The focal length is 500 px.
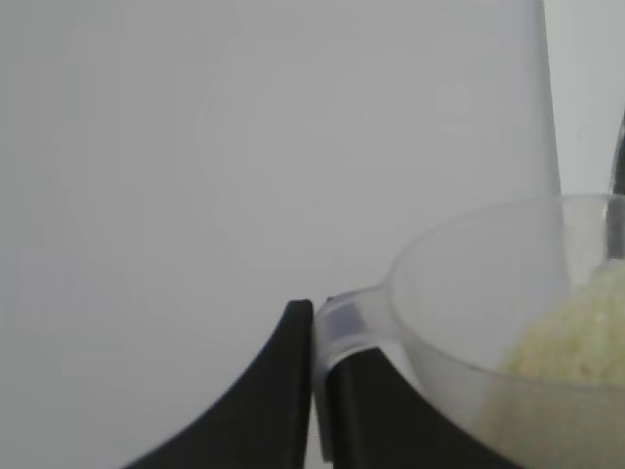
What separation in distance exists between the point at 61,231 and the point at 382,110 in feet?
1.028

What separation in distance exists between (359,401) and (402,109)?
0.438 metres

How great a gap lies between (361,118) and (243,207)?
14.1cm

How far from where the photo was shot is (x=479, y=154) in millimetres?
489

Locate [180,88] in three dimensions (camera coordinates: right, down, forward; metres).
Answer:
(-0.128, -0.123, 0.467)

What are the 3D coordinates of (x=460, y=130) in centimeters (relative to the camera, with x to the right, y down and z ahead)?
(13.7, -8.8, 49.2)

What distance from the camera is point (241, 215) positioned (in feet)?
1.522

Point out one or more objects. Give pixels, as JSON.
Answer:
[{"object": "scoop", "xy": [469, 293]}, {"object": "handle", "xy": [342, 326]}]

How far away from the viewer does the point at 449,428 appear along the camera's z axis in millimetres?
71

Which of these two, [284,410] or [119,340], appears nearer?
[284,410]

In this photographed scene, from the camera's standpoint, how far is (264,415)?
73 mm

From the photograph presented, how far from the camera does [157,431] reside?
0.444 meters

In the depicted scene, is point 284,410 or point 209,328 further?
point 209,328

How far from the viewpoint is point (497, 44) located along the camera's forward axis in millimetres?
516

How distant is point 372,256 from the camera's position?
18.54 inches

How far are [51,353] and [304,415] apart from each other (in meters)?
0.448

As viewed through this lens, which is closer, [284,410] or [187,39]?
[284,410]

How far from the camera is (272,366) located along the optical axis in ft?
0.291
